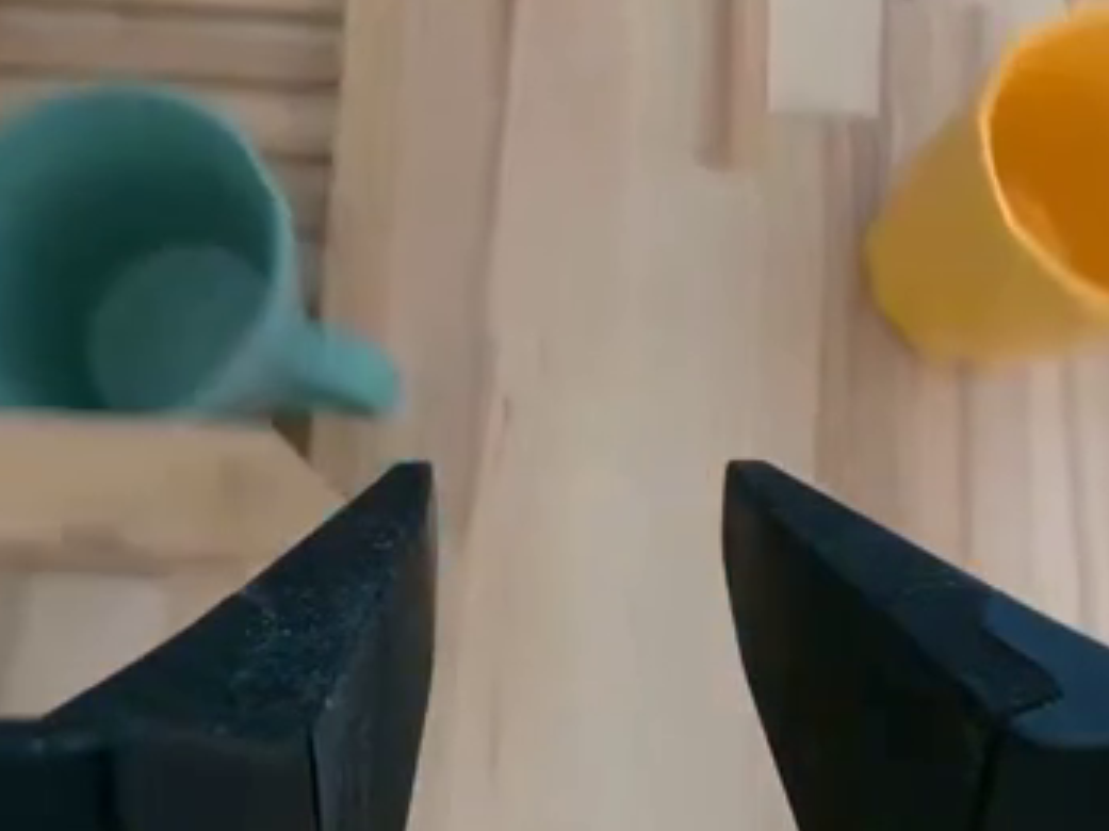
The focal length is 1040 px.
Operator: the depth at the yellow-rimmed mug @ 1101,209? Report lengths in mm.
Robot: 333 mm
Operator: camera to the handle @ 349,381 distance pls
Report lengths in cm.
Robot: 25.2 cm
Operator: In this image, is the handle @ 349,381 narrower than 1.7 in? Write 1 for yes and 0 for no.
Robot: 1
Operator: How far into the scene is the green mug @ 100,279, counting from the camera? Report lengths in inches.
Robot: 12.6 in
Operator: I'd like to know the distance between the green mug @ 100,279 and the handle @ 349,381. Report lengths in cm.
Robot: 11.4 cm
